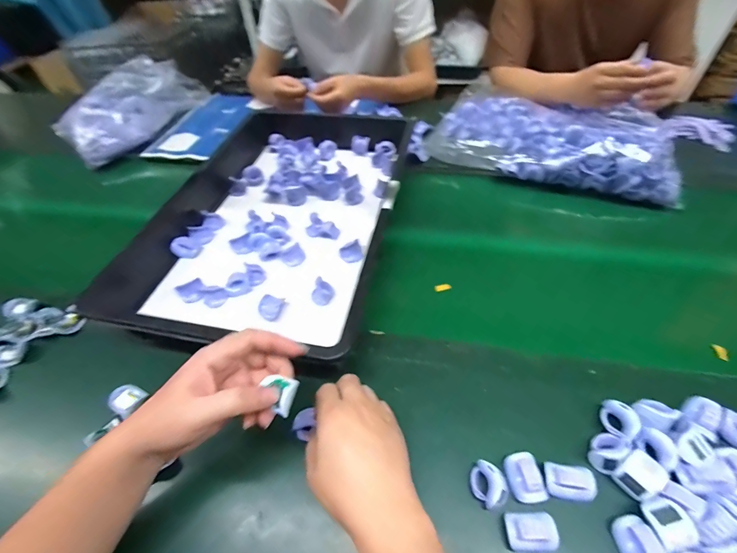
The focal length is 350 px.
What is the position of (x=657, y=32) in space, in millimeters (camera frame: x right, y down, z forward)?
(678, -571, 820)

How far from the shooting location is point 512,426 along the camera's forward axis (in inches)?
15.81

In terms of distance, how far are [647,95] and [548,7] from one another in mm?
386

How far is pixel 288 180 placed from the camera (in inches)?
27.87

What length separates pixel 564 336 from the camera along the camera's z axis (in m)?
0.70

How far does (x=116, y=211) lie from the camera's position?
3.014ft

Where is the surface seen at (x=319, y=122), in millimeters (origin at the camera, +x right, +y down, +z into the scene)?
(-110, -347, 790)

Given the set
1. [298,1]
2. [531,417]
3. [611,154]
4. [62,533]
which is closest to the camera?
[62,533]

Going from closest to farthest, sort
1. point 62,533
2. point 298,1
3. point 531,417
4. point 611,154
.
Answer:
1. point 62,533
2. point 531,417
3. point 611,154
4. point 298,1

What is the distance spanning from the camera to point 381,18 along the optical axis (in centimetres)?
93.9

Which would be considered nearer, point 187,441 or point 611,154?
point 187,441

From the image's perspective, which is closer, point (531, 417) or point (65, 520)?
point (65, 520)

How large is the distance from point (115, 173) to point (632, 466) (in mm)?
1040

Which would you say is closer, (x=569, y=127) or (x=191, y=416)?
(x=191, y=416)

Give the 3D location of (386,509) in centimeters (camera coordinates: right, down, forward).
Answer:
(1.4, 18.0, 27.1)

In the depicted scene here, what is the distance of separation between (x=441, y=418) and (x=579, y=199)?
0.56m

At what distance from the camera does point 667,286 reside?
2.087 feet

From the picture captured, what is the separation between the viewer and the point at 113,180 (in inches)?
31.98

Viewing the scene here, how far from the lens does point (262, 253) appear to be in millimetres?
574

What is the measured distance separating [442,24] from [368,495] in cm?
265.5

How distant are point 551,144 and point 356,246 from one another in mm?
438

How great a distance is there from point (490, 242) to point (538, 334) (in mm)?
213

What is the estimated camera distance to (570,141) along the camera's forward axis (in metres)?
0.68
